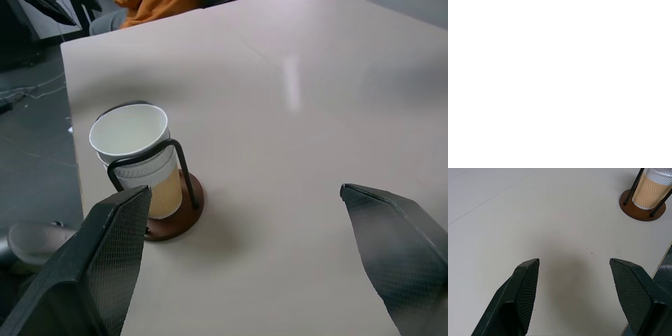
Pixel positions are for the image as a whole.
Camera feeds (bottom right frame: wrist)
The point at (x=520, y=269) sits 7.6 centimeters from the camera.
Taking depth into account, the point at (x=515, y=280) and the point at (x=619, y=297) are 6.3 centimeters apart.
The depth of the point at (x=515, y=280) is 6.8 centimeters.
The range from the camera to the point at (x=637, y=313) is 6.6 centimeters.
